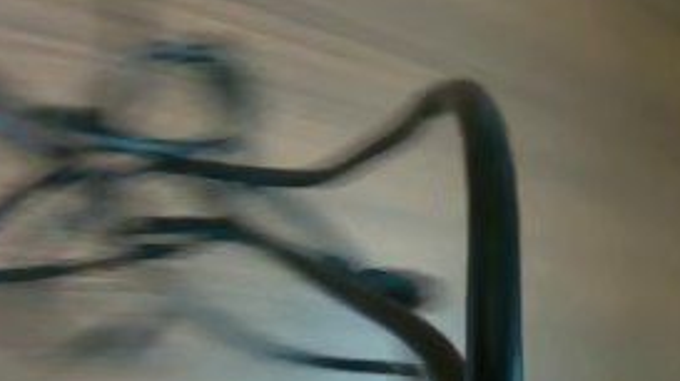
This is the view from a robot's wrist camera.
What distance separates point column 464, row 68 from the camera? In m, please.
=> 0.539
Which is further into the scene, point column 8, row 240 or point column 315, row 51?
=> point column 315, row 51
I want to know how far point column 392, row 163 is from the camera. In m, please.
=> 0.502
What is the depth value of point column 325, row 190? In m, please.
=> 0.476
